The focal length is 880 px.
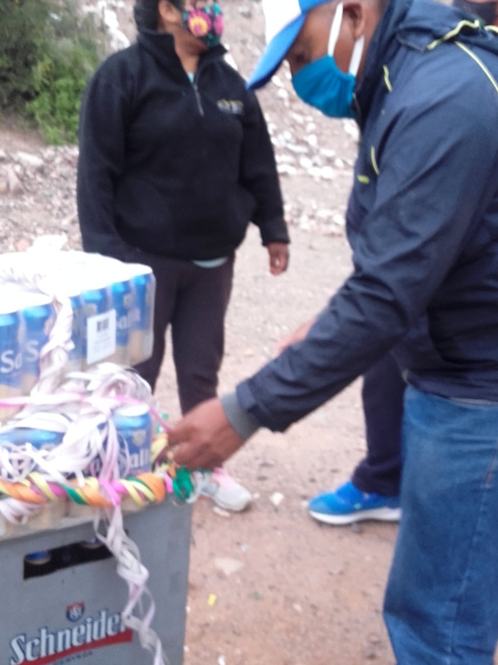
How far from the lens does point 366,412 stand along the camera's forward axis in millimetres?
3270

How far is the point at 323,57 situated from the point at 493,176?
449 millimetres

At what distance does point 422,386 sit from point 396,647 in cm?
64

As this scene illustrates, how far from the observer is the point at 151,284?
76.1 inches

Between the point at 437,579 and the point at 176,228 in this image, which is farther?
the point at 176,228

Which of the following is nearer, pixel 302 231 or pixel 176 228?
pixel 176 228

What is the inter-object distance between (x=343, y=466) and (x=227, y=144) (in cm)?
166

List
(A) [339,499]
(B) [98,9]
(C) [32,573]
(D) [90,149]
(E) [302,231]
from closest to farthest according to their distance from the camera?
(C) [32,573] < (D) [90,149] < (A) [339,499] < (E) [302,231] < (B) [98,9]

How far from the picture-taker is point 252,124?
3268mm

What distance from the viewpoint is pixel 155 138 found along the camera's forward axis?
302cm

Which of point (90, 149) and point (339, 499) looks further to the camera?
point (339, 499)

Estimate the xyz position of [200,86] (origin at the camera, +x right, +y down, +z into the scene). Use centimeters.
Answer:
(-17, -87, 309)

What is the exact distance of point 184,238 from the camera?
10.2 ft

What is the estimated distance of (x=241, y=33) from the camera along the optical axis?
12.1 metres

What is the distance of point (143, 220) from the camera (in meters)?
3.09

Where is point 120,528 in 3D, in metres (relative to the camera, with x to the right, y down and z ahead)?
(-0.23, 0.35, 1.61)

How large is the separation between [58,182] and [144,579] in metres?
6.38

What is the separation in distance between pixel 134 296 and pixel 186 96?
140 cm

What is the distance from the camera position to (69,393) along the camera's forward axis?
1646mm

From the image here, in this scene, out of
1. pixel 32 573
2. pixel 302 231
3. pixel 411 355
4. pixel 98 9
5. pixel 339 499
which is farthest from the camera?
pixel 98 9

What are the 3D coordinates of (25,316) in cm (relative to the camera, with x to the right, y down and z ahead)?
(-41, -3, 160)

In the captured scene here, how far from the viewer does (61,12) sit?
9.11 metres

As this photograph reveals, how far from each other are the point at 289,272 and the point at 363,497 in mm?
3300
